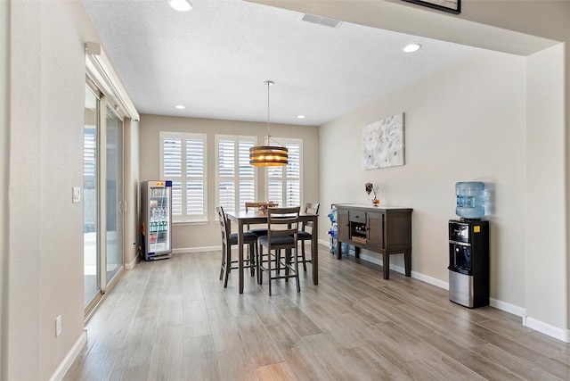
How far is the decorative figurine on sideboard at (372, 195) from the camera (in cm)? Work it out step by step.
Edge pixels: (371, 182), (373, 205)
Physical span ≈ 38.9 cm
Span in the image = √((373 − 371)² + (205 − 182)²) = 23 px
Focal length ≈ 300 px
Distance from the camera = focal length × physical span / span in the image = 300 × 38.9 / 23 = 507.4 cm
